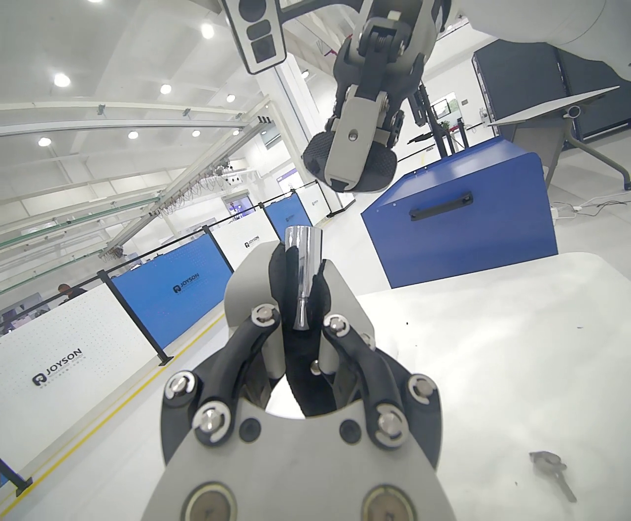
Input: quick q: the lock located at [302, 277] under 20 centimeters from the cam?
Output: Yes
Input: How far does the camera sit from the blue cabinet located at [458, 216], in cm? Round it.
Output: Around 56 centimeters.
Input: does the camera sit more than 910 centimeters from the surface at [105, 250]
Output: No
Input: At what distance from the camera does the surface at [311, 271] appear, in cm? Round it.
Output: I'd say 11 centimeters.
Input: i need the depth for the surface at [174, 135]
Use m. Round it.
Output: It's roughly 5.39 meters from the lens.
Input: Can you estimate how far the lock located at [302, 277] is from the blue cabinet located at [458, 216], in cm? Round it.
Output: 60 centimeters
